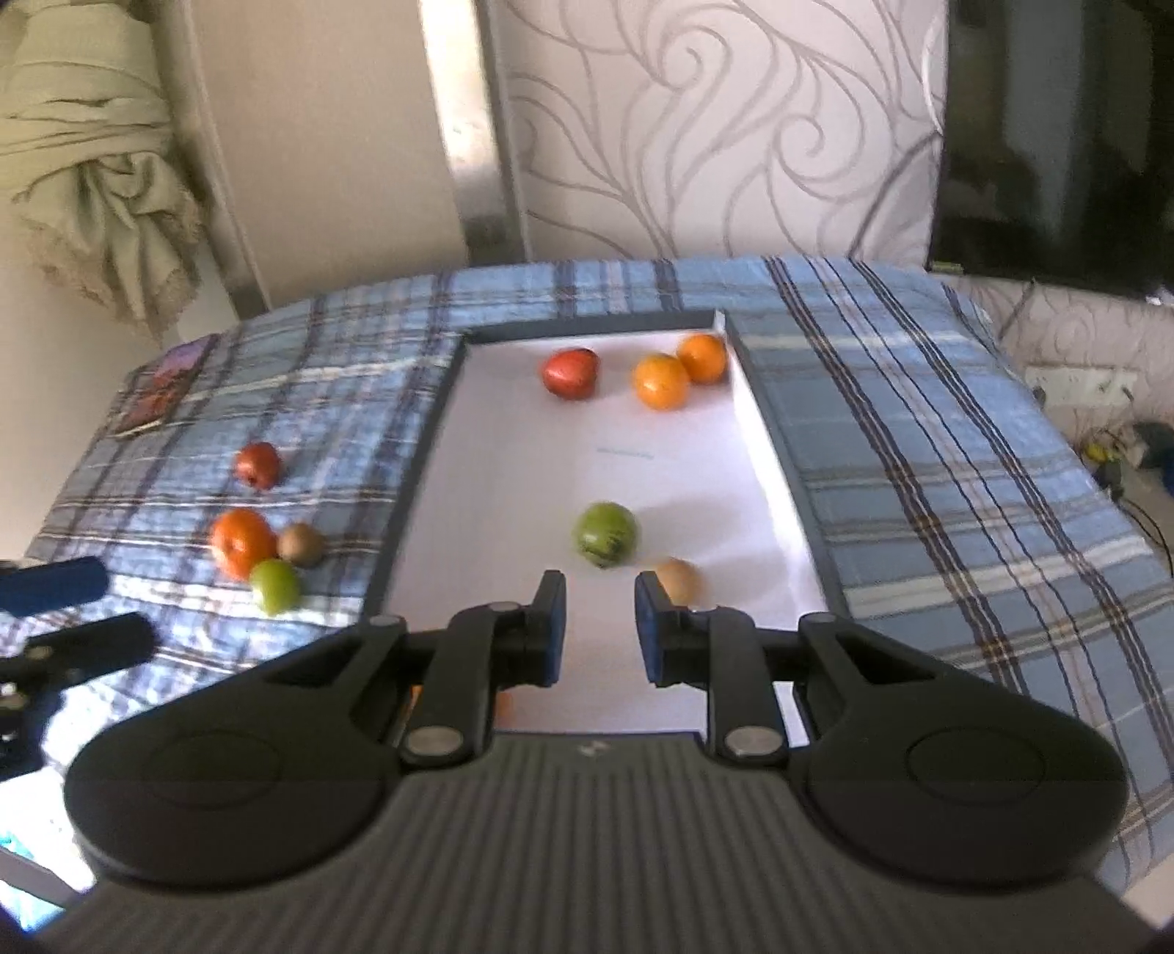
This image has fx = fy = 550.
Input: I'd like to know the width of the green fruit at <605, 531>. Answer in mm. Reply in plain English.
Output: The width across the green fruit at <605, 531> works out to 27 millimetres.
